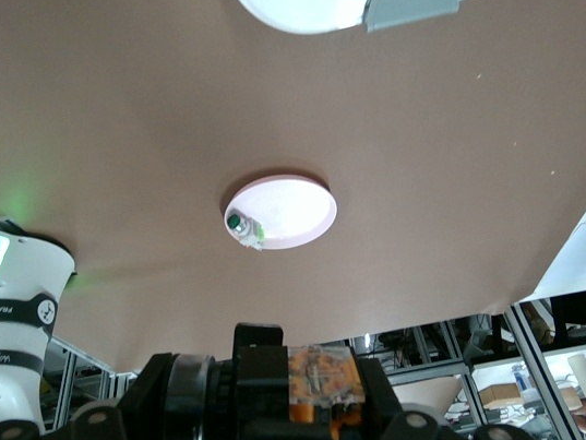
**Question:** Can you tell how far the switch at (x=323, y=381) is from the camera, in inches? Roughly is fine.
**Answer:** 5

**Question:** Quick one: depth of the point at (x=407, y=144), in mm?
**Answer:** 617

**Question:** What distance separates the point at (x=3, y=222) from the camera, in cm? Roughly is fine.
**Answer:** 64

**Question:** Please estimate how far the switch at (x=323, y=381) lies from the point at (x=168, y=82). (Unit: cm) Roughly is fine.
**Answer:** 44

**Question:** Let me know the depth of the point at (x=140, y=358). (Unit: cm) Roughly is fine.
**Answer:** 115

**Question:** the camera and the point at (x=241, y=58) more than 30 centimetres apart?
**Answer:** Yes

